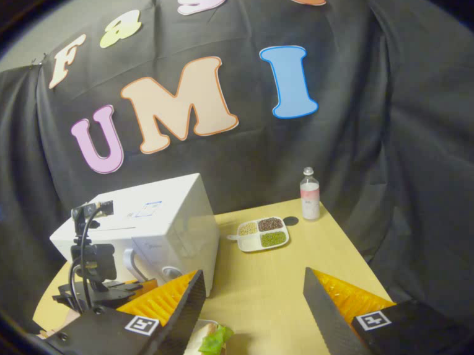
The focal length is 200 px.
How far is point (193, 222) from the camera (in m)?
0.435
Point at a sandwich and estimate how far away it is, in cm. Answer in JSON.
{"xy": [205, 336], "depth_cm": 23.0}
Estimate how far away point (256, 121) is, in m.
0.616
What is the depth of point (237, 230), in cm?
67.3
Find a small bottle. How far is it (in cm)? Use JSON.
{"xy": [310, 186], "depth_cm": 57.4}
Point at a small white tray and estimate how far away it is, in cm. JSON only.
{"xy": [249, 240], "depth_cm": 59.2}
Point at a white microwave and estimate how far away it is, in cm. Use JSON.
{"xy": [158, 230], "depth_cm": 31.0}
